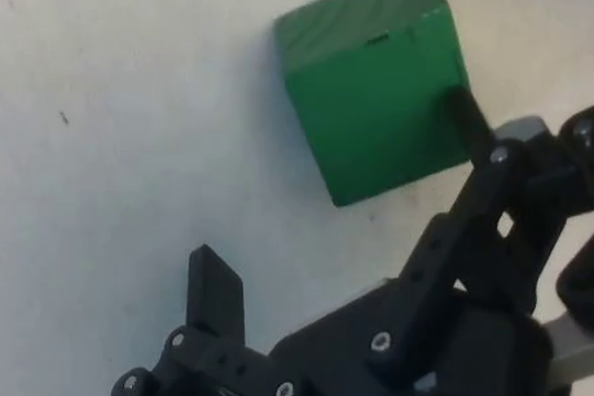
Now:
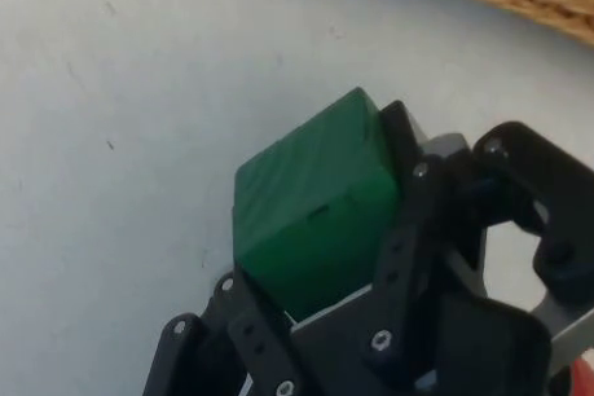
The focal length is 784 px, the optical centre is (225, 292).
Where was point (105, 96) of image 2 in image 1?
[63, 48]
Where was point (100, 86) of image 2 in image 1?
[56, 32]
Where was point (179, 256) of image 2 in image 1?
[150, 278]
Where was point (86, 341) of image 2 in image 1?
[11, 385]
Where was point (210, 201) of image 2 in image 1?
[200, 205]
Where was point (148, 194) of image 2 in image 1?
[114, 193]
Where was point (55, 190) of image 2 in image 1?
out of view
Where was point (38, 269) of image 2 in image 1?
out of view
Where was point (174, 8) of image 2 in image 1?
out of view
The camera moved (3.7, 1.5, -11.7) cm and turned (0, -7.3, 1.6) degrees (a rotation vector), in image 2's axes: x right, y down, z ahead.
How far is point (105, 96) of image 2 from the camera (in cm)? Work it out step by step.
In image 1: (63, 48)
Lens distortion: small
Without the rotation = (63, 48) rotated by (0, 7.3, -1.6) degrees = (158, 56)
Parallax in x = 158 − 105 = 53 px
Pixels from centre = 158 − 225 = -67 px
Depth = (focal length × move right − pixels from centre × move ahead) ÷ parallax = (784 × 3.7 − (-67) × (-11.7)) ÷ 53 = (2900.8 − 783.9) ÷ 53 = 2116.9 ÷ 53 = 39.9 cm
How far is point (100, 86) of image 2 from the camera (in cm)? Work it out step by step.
In image 1: (56, 32)
Lens distortion: small
Without the rotation = (56, 32) rotated by (0, 7.3, -1.6) degrees = (151, 40)
Parallax in x = 151 − 100 = 51 px
Pixels from centre = 151 − 225 = -74 px
Depth = (focal length × move right − pixels from centre × move ahead) ÷ parallax = (784 × 3.7 − (-74) × (-11.7)) ÷ 51 = (2900.8 − 865.8) ÷ 51 = 2035 ÷ 51 = 39.9 cm
